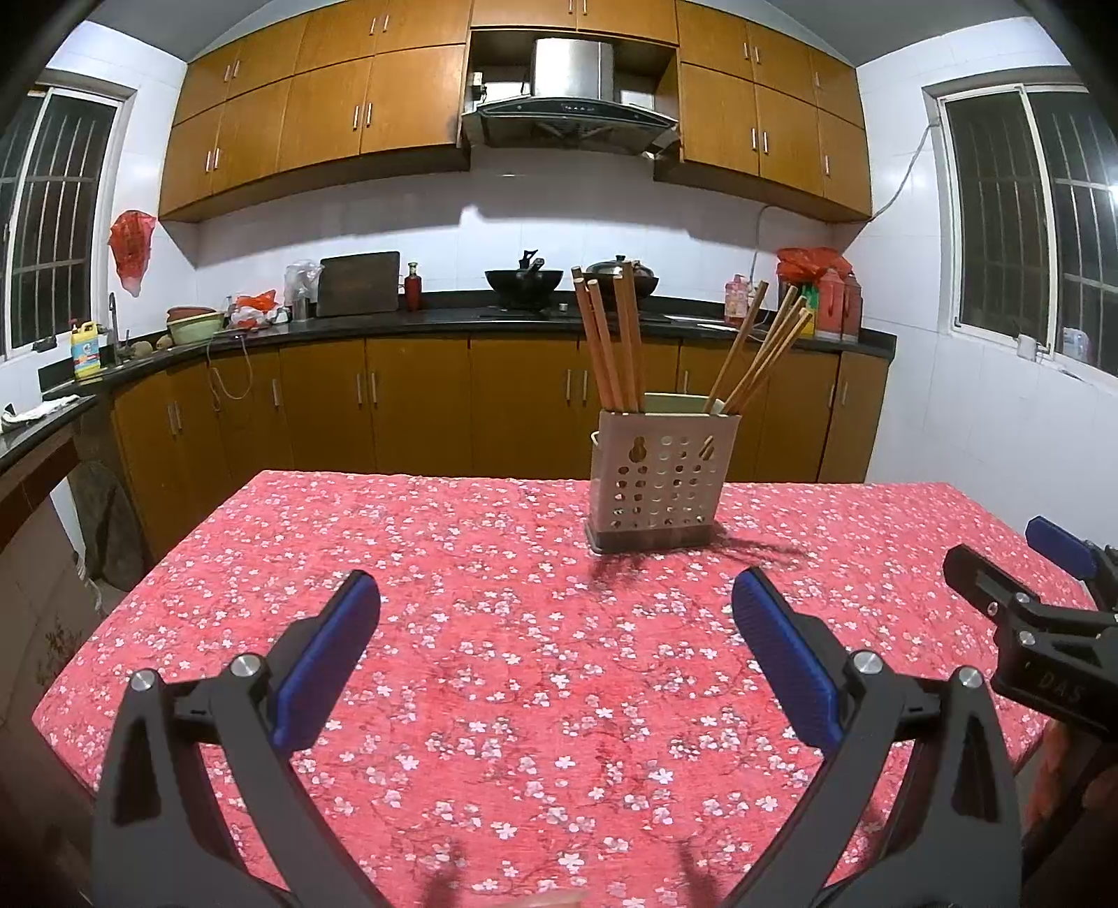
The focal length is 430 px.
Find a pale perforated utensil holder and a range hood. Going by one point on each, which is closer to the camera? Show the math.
Pale perforated utensil holder: at (657, 468), depth ≈ 37.2 cm
Range hood: at (572, 108), depth ≈ 120.6 cm
Comparison: 37.2 < 120.6
Answer: pale perforated utensil holder
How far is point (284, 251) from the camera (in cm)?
163.8
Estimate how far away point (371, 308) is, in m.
1.74
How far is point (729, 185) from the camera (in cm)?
159.5
